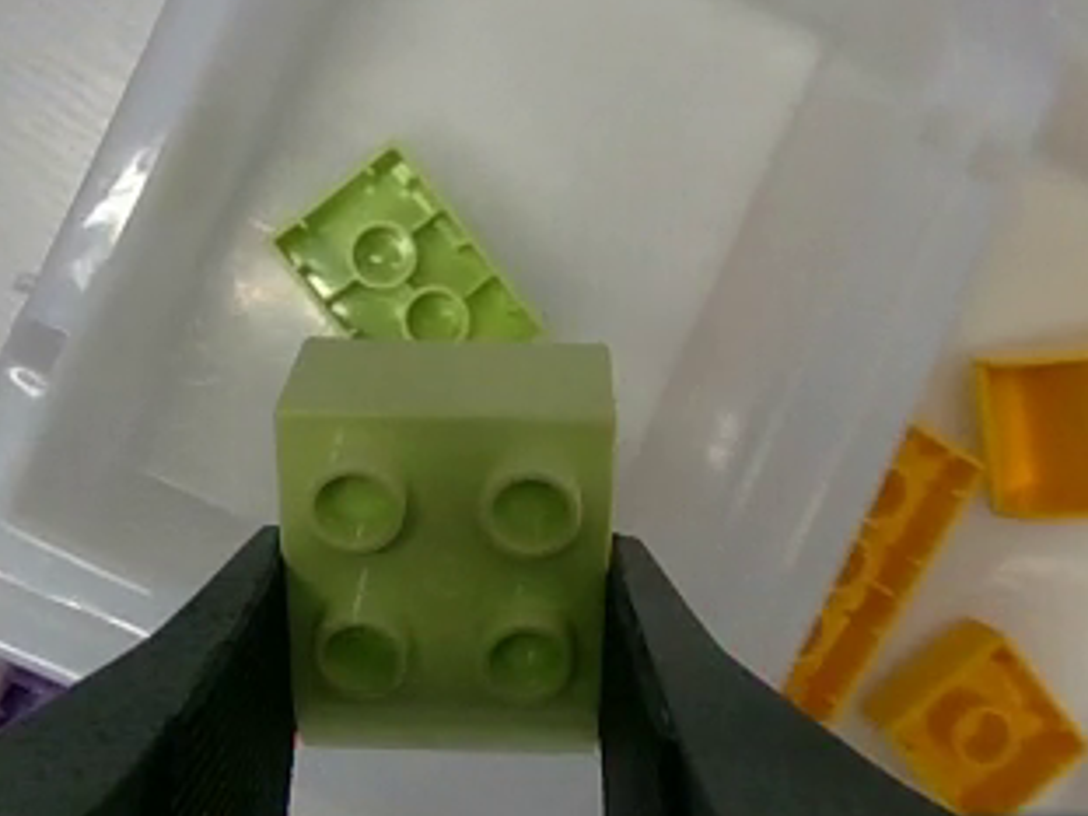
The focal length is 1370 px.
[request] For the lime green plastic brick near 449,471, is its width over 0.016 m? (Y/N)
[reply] Y.
